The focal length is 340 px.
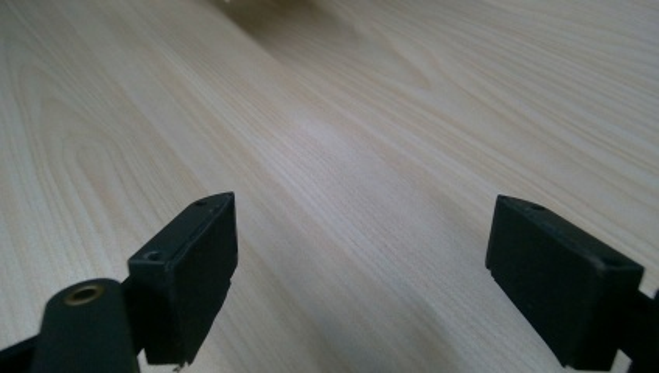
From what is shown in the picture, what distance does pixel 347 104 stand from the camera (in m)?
0.186

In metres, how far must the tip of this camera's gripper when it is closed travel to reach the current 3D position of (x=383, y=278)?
0.039

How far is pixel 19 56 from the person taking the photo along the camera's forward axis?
0.713 feet

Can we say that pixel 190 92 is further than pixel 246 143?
Yes

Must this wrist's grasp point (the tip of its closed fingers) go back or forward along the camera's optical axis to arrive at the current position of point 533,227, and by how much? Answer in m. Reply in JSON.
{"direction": "back", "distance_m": 0.033}

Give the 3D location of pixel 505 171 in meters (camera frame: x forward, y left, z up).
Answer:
(0.160, -0.084, 0.007)

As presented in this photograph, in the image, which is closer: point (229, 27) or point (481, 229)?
point (481, 229)

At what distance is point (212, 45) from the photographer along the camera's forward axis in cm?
21.8

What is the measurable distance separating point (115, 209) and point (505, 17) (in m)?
0.263

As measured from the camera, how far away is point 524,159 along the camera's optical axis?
16.4 centimetres

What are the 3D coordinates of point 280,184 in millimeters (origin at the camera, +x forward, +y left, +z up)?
(159, 23, 1)

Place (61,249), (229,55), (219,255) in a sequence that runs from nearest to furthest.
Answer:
(219,255) < (61,249) < (229,55)

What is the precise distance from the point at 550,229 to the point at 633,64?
200mm

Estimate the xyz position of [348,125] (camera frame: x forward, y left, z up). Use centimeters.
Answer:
(17.8, -1.1, 3.2)

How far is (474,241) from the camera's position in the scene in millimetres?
141

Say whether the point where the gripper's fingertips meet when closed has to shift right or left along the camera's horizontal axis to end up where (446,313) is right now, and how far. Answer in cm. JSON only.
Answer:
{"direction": "right", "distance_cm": 3.5}

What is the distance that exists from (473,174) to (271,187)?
0.095 m

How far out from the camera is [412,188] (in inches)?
6.13

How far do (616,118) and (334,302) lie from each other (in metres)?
0.176

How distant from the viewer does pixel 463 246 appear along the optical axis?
140mm

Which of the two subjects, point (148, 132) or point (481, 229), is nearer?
point (481, 229)

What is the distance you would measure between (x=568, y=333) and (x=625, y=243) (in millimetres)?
101

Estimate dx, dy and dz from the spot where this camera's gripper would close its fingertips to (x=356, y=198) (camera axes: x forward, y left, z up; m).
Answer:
(0.041, -0.004, 0.001)

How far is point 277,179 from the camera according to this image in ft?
0.526

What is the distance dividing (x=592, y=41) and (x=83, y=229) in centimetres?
30.6

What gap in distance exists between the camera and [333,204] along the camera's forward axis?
15.2 cm

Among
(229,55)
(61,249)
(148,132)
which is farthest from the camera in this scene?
(229,55)
